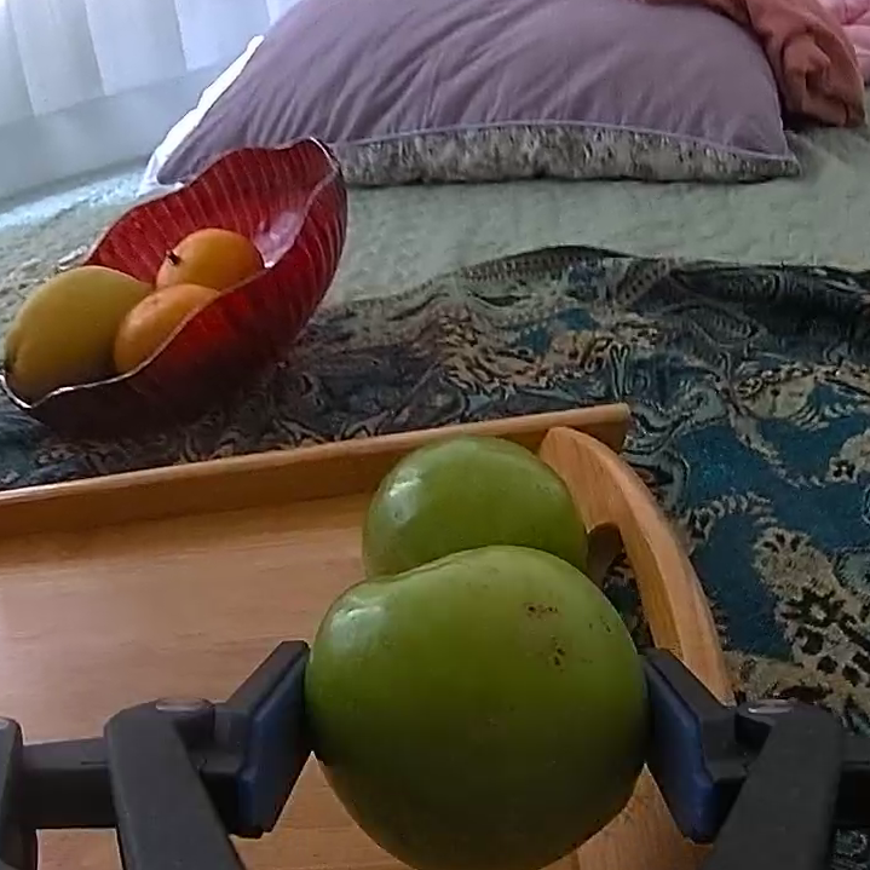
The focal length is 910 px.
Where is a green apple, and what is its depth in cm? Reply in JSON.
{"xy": [477, 701], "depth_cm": 10.9}
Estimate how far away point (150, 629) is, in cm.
26.9
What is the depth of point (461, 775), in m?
0.108
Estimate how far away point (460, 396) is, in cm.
39.5
